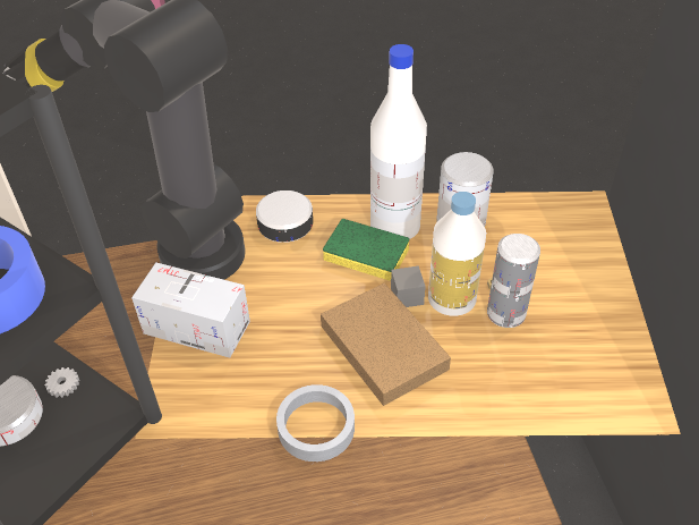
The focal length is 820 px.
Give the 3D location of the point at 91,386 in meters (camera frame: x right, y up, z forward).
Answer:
(-0.328, -0.157, 1.034)

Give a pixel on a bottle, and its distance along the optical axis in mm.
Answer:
[457, 257], 1042 mm

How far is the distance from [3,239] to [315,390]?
40.5 cm

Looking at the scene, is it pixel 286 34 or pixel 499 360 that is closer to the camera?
pixel 499 360

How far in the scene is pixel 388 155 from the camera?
1.11 meters

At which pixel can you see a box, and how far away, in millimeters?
(192,308), 1041 millimeters

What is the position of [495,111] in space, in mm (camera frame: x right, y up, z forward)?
(439, 451, 2473)

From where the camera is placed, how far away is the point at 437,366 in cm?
103.9

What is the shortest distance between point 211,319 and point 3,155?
1.62m

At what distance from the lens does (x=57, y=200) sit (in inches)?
87.97

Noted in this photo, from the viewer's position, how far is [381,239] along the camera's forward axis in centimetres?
119.3

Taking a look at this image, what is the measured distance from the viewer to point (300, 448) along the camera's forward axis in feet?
3.15

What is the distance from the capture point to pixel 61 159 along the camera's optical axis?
2.321ft

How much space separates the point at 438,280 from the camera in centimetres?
108.8

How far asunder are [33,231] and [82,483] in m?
1.35

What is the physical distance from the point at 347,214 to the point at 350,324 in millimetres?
243

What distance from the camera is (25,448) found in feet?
3.19
